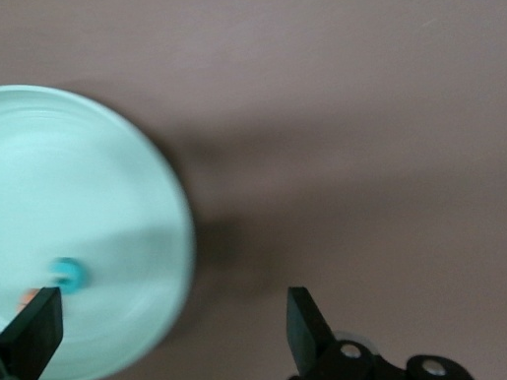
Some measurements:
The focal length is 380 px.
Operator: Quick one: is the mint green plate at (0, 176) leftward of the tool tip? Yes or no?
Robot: Yes
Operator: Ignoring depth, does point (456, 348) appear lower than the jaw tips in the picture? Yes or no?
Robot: Yes.
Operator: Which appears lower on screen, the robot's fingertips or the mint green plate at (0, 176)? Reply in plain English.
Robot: The robot's fingertips are lower in the picture.
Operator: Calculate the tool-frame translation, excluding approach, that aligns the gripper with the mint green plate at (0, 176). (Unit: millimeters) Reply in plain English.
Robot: The sideways and vertical offset from the gripper's axis to the mint green plate at (0, 176) is 119 millimeters to the left and 38 millimeters up.
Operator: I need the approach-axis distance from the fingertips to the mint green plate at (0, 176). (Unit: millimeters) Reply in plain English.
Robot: To be level with the mint green plate at (0, 176), the gripper must still advance 86 millimeters.
